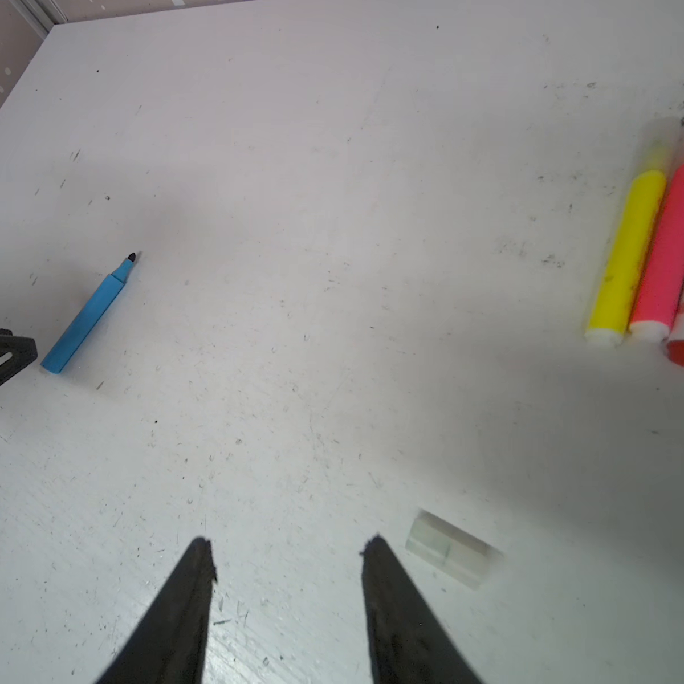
> tcp to the blue pen at pixel (112, 286) along the approach axis, how far
a: 2.1 in
b: 4.7 in
c: 22.1 in
d: 10.1 in
d: 10.1 in
> Work out how far left or right the blue pen at pixel (112, 286) is from the claw.
a: right 5.9 in
b: left 5.9 in
b: left 5.9 in
